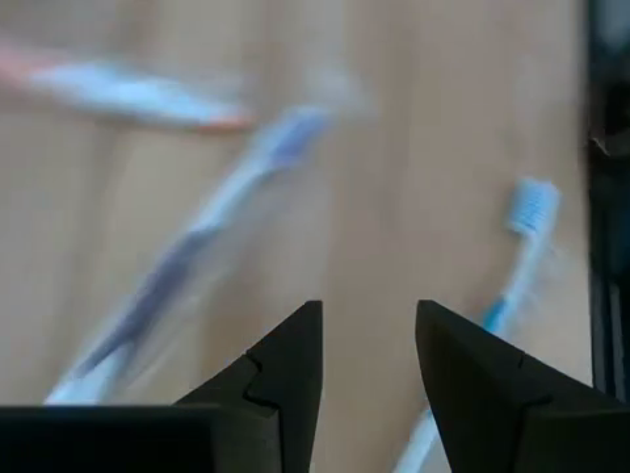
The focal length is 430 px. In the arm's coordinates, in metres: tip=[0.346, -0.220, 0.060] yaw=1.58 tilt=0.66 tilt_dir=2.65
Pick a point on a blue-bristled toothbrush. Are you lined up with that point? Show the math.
Blue-bristled toothbrush: pixel (537, 201)
Going straight down, the gripper lands at: (298, 322)
Error right in the picture ≈ 0.124 m
Error up in the picture ≈ 0.061 m
Picture right, in the arm's axes = (cos(yaw), sin(yaw)) = (cos(1.58), sin(1.58)) = (-0.009, 1.000)
Picture up, in the arm's axes = (-sin(yaw), cos(yaw)) = (-1.000, -0.009)
Move = error right * picture right + error up * picture up = 0.124 * (-0.009, 1.000) + 0.061 * (-1.000, -0.009) = (-0.062, 0.123) m
Goal = tip + move = (0.346, -0.220) + (-0.062, 0.123) = (0.284, -0.097) m
Distance to move = sqrt((-0.062)^2 + 0.123^2) = 0.138 m
Lined up (within 0.02 m)? 0.138 >= 0.02, so no
